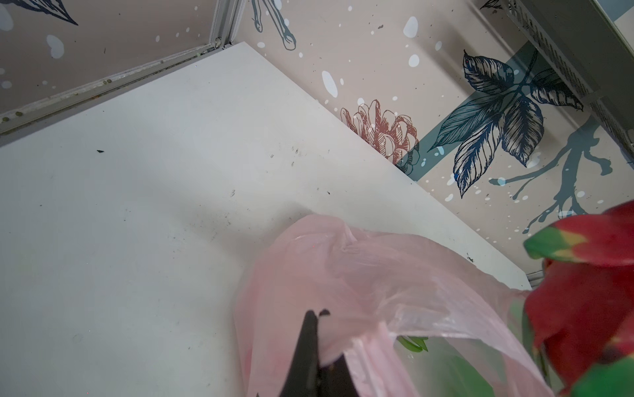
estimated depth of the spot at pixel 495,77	49.0 centimetres
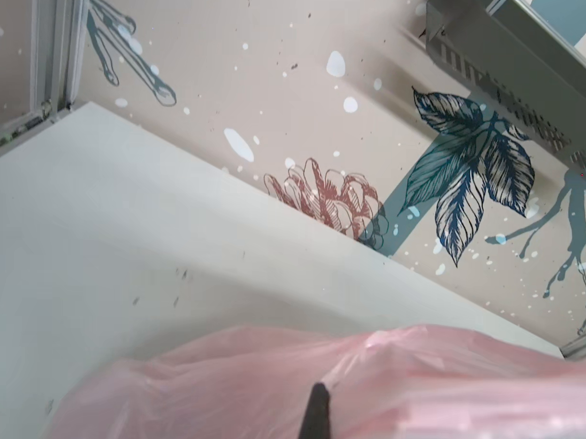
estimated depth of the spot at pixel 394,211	61.4 centimetres
